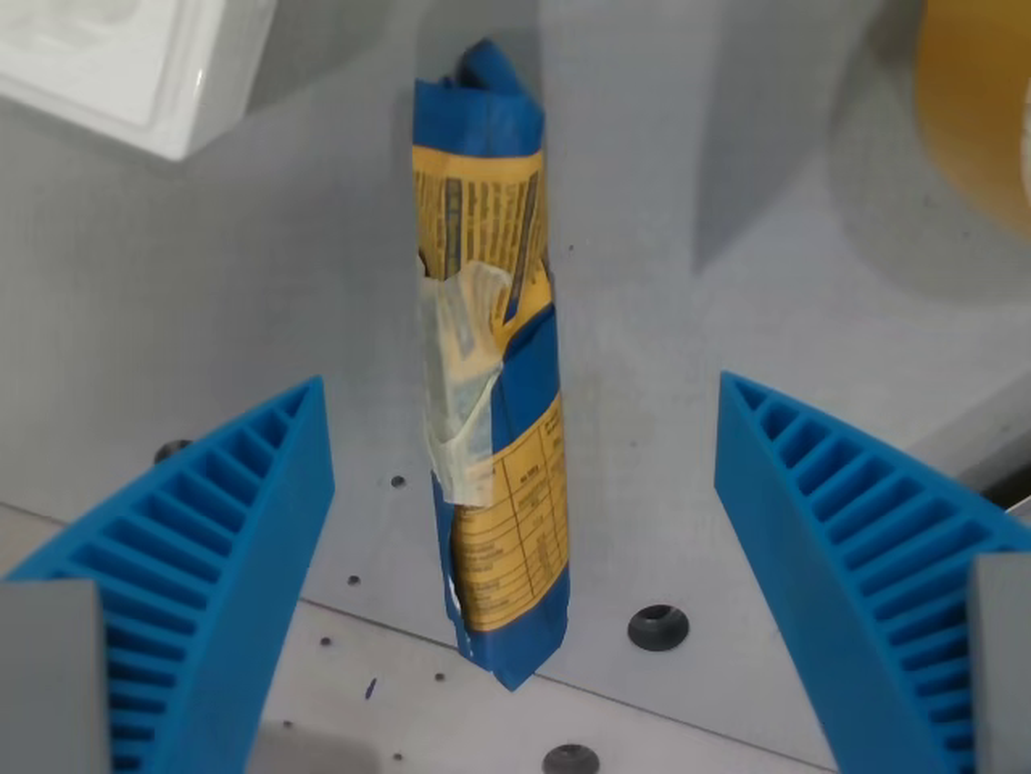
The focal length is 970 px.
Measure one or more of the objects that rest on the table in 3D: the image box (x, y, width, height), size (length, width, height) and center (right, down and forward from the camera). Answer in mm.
- blue and yellow wrapper: [412, 42, 158, 648]; [148, 31, 37]; [-4, 1, 228] mm

